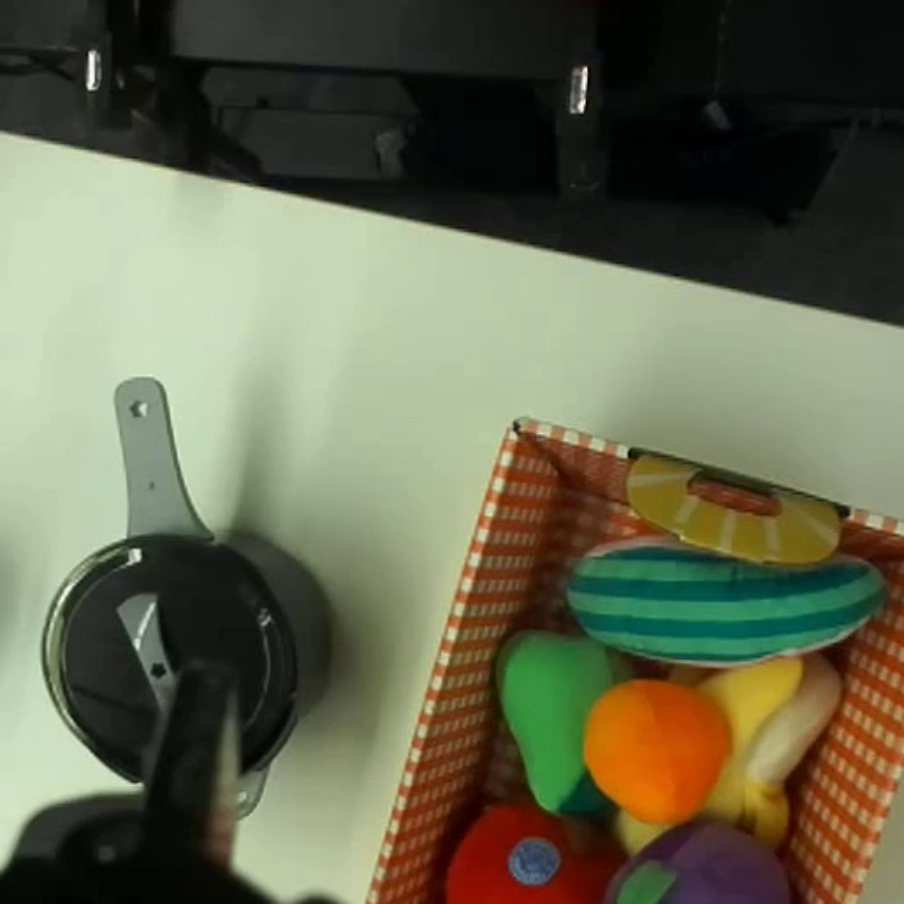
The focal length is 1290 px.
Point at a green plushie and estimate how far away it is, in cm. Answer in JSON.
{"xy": [547, 713], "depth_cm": 55.0}
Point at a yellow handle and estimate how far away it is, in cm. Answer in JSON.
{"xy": [678, 500], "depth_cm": 47.7}
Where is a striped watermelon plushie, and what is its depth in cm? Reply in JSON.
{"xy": [725, 604], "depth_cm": 47.9}
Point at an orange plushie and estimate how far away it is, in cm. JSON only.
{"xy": [656, 751], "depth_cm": 50.6}
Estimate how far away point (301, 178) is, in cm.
144.3
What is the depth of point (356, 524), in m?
0.64
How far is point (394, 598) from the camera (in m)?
0.64
